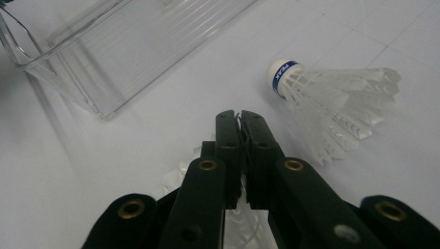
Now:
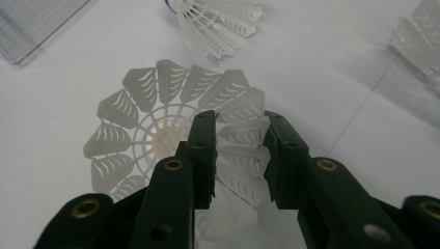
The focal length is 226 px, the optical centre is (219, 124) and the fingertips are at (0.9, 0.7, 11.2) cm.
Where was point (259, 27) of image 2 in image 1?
[375, 130]
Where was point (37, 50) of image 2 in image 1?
[125, 106]
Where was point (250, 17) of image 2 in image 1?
[367, 118]
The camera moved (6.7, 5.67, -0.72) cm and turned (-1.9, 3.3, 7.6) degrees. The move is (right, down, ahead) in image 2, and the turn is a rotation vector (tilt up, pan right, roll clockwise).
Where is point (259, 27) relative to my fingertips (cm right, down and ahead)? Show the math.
Match in image 1: (375, 130)
Lens distortion: small
Without the rotation = (375, 130) rotated by (1.9, -3.3, -7.6) degrees = (356, 103)
Shift in x = 356 − 259 = 97 px
Pixels from centre = 356 − 219 = 137 px
Depth = (focal length × move right − pixels from centre × move ahead) ÷ shift = (226 × 6.7 − 137 × (-0.72)) ÷ 97 = (1514.2 − (-98.64)) ÷ 97 = 1612.84 ÷ 97 = 16.6 cm
Right of the camera = (x − centre x) × depth ÷ focal length = (259 − 219) × 16.6 ÷ 226 = 2.9 cm
Down from the camera = (y − centre y) × depth ÷ focal length = (27 − 124) × 16.6 ÷ 226 = -7.1 cm
Offset = (right, down, depth) − fingertips = (2.9, -7.1, 16.6) − (0.9, 0.7, 11.2) = (2.0, -7.8, 5.4) cm
Between the fingers? no
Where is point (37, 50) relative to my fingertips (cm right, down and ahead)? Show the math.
Match in image 1: (125, 106)
Lens distortion: small
Without the rotation = (125, 106) rotated by (1.9, -3.3, -7.6) degrees = (107, 112)
Shift in x = 107 − 37 = 70 px
Pixels from centre = 107 − 219 = -112 px
Depth = (focal length × move right − pixels from centre × move ahead) ÷ shift = (226 × 6.7 − (-112) × (-0.72)) ÷ 70 = (1514.2 − 80.64) ÷ 70 = 1433.56 ÷ 70 = 20.5 cm
Right of the camera ≈ -16.7 cm
Down from the camera ≈ -6.8 cm
Offset = (right, down, depth) − fingertips = (-16.7, -6.8, 20.5) − (0.9, 0.7, 11.2) = (-17.6, -7.5, 9.3) cm
Between the fingers? no
